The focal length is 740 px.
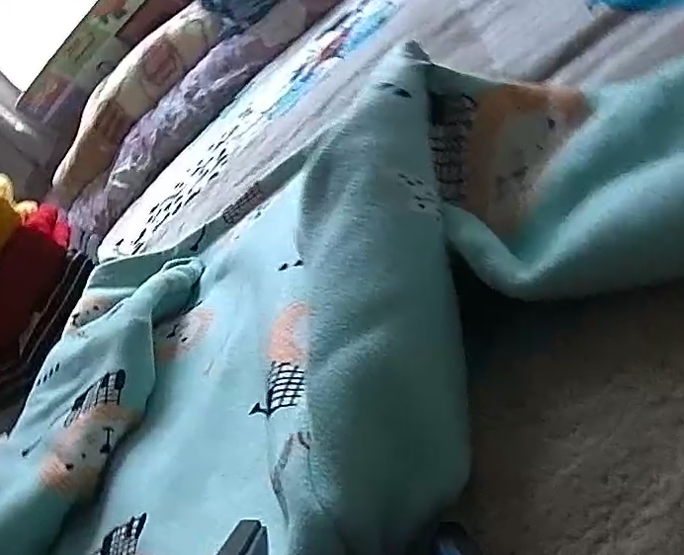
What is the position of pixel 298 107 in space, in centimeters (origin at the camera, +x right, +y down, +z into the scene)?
(-4.1, -16.1, 68.3)

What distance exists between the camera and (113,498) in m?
0.303

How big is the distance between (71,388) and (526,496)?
28.5 cm

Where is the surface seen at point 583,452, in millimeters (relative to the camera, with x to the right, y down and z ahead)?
(49, 34, 140)

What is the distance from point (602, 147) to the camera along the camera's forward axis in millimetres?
188

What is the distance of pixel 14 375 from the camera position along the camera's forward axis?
64.9cm

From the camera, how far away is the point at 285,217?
39.4cm

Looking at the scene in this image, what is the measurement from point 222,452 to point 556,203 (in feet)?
0.480

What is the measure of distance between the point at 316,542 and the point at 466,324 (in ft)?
0.286

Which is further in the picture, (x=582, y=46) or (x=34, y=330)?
(x=34, y=330)

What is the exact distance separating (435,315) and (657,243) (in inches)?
2.10

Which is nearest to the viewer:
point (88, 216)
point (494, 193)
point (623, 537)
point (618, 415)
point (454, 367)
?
point (623, 537)

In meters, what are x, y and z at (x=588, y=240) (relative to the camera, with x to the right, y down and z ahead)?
(0.056, -0.009, 0.162)

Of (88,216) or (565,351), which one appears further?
(88,216)

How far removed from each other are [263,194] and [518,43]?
0.208 metres

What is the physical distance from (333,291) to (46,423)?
24.7 centimetres

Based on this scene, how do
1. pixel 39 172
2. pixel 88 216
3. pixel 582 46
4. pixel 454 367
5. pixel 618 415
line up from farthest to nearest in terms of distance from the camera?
pixel 39 172 > pixel 88 216 > pixel 582 46 > pixel 454 367 > pixel 618 415

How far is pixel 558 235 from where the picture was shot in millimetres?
178

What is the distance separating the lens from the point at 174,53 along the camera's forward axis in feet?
4.779

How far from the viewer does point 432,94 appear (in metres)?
0.236

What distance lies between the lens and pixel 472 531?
5.71 inches

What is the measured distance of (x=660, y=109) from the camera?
17.5cm

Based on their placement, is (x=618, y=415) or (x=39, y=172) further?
(x=39, y=172)
